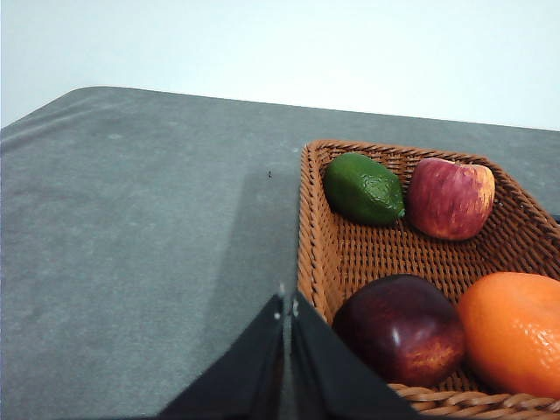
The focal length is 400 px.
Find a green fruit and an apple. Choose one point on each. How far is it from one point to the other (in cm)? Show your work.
Green fruit: pixel (362, 190), depth ≈ 35.0 cm
Apple: pixel (450, 196), depth ≈ 32.8 cm
Offset across the image ≈ 6.8 cm
Depth offset = 35.0 - 32.8 = 2.2 cm
Straight-line distance = sqrt(offset across the image^2 + depth offset^2) = sqrt(6.8^2 + 2.2^2) = 7.1 cm
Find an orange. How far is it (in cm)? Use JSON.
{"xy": [510, 310], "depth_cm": 21.4}
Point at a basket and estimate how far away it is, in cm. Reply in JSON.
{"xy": [343, 254], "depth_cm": 33.3}
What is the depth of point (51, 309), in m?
0.269
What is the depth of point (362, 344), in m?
0.202
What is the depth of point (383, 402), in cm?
7.2
